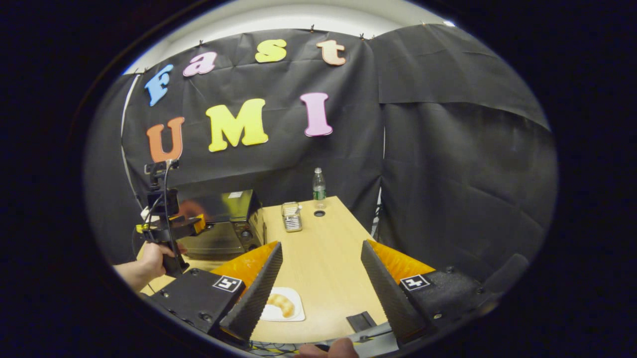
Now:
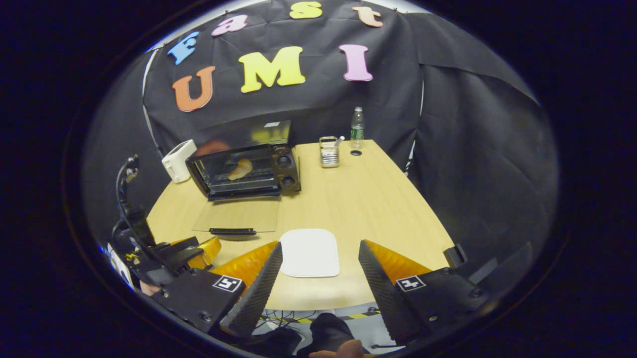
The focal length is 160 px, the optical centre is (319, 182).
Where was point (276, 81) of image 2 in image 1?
[241, 140]
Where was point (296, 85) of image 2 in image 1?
[260, 145]
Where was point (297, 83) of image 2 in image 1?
[260, 142]
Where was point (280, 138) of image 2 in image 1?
[240, 215]
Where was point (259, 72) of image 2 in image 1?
[225, 129]
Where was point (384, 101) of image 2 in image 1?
[346, 153]
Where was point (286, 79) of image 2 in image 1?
[250, 138]
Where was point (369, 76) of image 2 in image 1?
[329, 130]
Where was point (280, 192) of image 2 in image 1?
hidden
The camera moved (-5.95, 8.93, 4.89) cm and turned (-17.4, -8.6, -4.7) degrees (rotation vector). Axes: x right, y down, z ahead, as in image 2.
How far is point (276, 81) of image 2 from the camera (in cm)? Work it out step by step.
Same point in image 1: (241, 140)
Lens distortion: too large to triangulate
Depth by eye ≈ 65.4 cm
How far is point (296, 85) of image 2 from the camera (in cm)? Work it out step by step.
Same point in image 1: (260, 145)
Lens distortion: too large to triangulate
Depth by eye ≈ 68.3 cm
